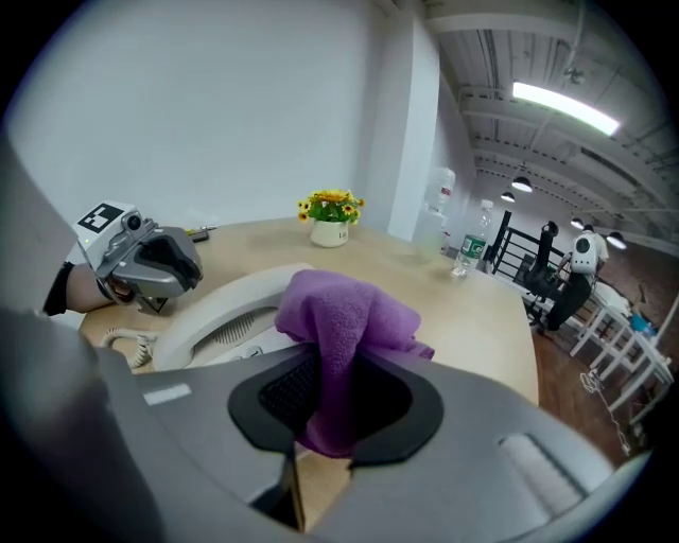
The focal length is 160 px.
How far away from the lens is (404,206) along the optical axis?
43.35 inches

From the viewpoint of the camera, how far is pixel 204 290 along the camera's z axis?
0.802 feet

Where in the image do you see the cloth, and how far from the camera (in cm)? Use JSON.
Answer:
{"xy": [340, 319], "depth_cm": 9.4}

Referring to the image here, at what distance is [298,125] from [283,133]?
0.093m

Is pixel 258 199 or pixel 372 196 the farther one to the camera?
pixel 372 196

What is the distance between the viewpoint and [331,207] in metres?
0.459

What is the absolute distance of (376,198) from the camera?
1.075 m

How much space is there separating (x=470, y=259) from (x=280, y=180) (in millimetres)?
835

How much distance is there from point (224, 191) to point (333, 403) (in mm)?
780

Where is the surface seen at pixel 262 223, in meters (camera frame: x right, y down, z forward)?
(-0.346, -0.196, 0.652)

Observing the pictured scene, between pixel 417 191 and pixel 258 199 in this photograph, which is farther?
pixel 417 191

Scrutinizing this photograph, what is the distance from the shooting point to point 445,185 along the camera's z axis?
4.254ft

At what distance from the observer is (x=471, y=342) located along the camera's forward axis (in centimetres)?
20.8

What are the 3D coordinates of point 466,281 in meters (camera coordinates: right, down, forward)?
(0.364, 0.041, 0.392)

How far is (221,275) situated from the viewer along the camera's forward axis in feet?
0.957

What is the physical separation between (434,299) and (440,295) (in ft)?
0.107

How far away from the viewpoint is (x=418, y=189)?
45.35 inches

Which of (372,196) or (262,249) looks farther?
(372,196)
